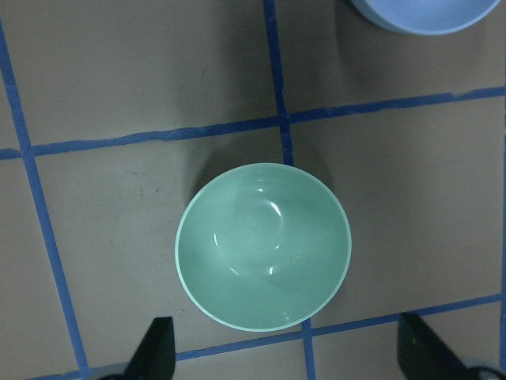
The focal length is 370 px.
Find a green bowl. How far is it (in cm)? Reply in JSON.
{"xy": [264, 237], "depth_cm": 37.0}
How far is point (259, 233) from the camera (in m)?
0.369
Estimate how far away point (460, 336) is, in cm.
43.5
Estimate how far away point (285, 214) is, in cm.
36.6
